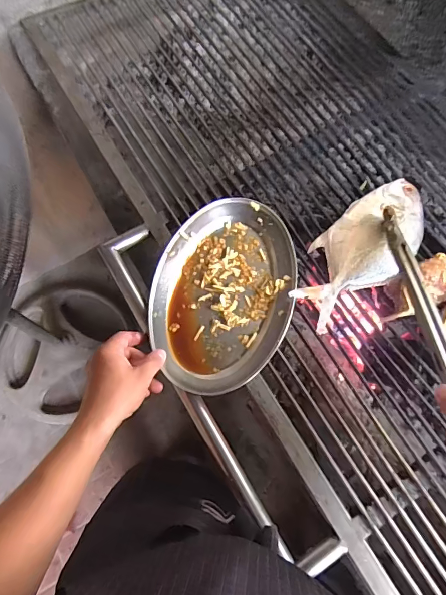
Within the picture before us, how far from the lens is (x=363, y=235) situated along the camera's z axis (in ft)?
1.948

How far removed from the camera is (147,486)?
0.677 m

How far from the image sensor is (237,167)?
663mm

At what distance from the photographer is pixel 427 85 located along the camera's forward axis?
0.728 m

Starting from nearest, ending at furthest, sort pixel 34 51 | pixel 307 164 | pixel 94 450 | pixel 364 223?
1. pixel 94 450
2. pixel 364 223
3. pixel 307 164
4. pixel 34 51

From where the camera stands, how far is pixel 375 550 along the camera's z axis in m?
0.476

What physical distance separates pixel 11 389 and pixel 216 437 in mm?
1103

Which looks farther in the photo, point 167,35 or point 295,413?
point 167,35

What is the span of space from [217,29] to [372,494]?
2.815 feet

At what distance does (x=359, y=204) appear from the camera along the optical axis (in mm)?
614

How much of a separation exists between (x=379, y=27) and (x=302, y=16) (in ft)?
0.499

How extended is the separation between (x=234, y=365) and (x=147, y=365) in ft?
0.397

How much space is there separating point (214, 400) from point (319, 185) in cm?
89.9

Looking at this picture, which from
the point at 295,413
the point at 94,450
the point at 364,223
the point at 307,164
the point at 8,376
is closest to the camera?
the point at 94,450

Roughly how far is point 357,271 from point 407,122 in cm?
33.2

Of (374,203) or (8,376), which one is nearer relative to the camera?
(374,203)

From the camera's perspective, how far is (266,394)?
1.762 ft

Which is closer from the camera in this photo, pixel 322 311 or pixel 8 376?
pixel 322 311

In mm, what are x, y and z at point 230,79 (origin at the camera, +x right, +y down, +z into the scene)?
(14, -405, 741)

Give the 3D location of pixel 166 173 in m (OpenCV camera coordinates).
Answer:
(-0.093, -0.205, 0.660)

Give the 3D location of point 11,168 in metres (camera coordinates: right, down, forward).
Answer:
(-0.313, -0.191, 0.592)

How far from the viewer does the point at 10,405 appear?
1347 mm

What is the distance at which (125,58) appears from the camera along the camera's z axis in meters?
0.750
